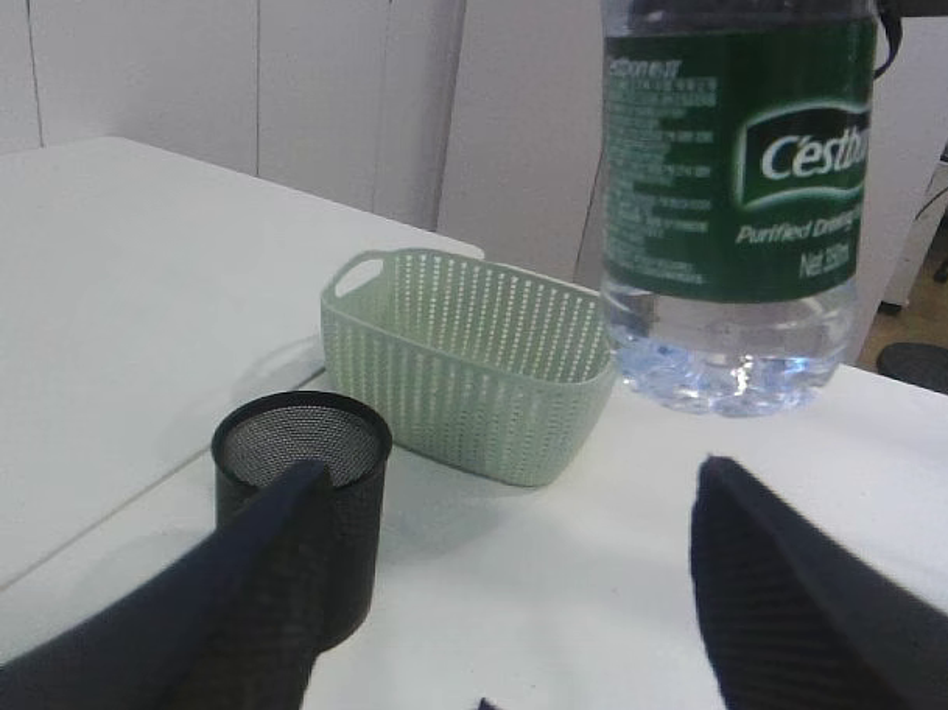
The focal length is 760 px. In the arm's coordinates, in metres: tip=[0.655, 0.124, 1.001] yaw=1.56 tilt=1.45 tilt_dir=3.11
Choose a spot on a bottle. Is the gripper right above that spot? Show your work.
Bottle: pixel (732, 195)
Going straight down, the gripper lands: below the image
Offset right in the image ≈ 0.039 m
Offset up in the image ≈ 0.056 m
Image right, in the arm's axes = (cos(yaw), sin(yaw)) = (cos(1.56), sin(1.56)) = (0.011, 1.000)
Image up, in the arm's axes = (-sin(yaw), cos(yaw)) = (-1.000, 0.011)
Move = offset right × image right + offset up × image up = 0.039 × (0.011, 1.000) + 0.056 × (-1.000, 0.011) = (-0.056, 0.040) m
New position = tip + move = (0.655, 0.124) + (-0.056, 0.040) = (0.599, 0.164) m
Length of the move = √((-0.056)² + 0.040²) = 0.069 m
Lined up (within 0.02 m)? 0.069 ≥ 0.02, so no
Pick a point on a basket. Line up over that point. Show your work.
Basket: pixel (466, 360)
Going straight down, the gripper lands: below the image
Offset right in the image ≈ 0.001 m
Offset up in the image ≈ 0.311 m
Image right, in the arm's axes = (cos(yaw), sin(yaw)) = (cos(1.56), sin(1.56)) = (0.011, 1.000)
Image up, in the arm's axes = (-sin(yaw), cos(yaw)) = (-1.000, 0.011)
Move = offset right × image right + offset up × image up = 0.001 × (0.011, 1.000) + 0.311 × (-1.000, 0.011) = (-0.311, 0.004) m
New position = tip + move = (0.655, 0.124) + (-0.311, 0.004) = (0.344, 0.128) m
Length of the move = √((-0.311)² + 0.004²) = 0.311 m
Already lined up (within 0.02 m)? 0.311 ≥ 0.02, so no
